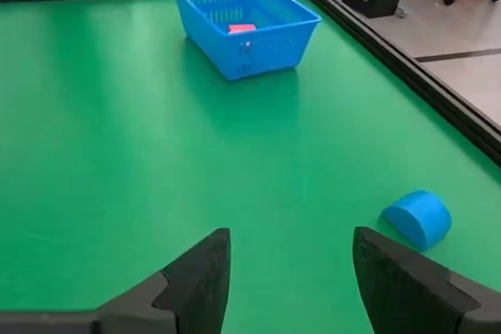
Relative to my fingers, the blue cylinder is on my right.
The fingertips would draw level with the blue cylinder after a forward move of 4.2 inches.
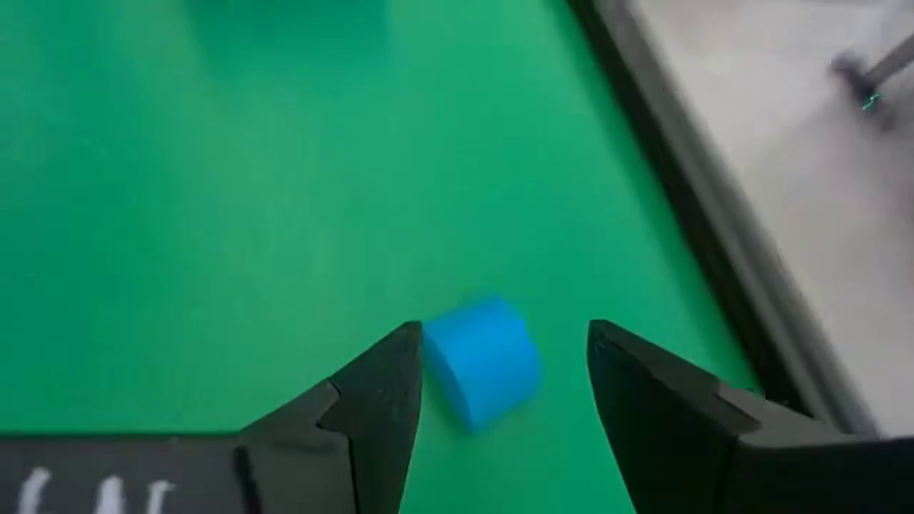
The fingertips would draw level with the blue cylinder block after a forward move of 1.2 inches.
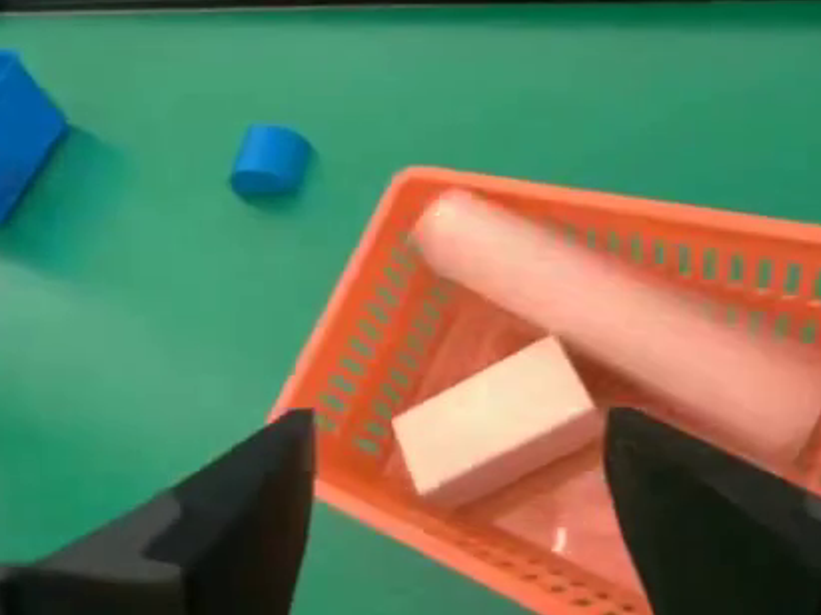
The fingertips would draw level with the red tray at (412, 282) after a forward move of 4.9 inches.
